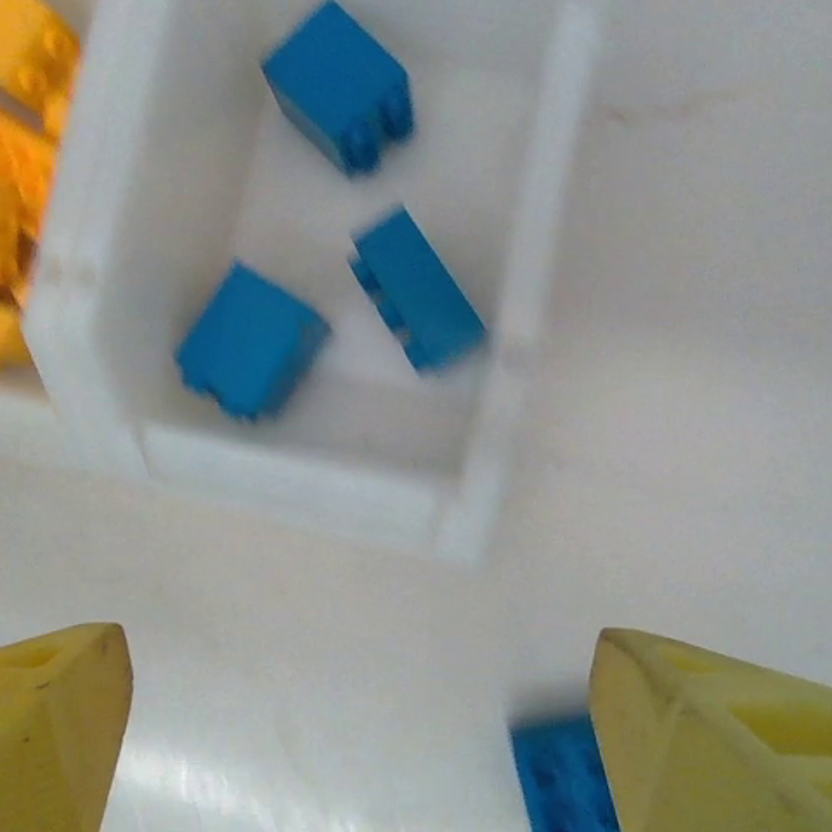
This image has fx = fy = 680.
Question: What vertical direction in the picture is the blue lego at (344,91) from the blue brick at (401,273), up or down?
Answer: Up

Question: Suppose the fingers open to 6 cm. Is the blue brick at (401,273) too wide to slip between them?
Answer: No

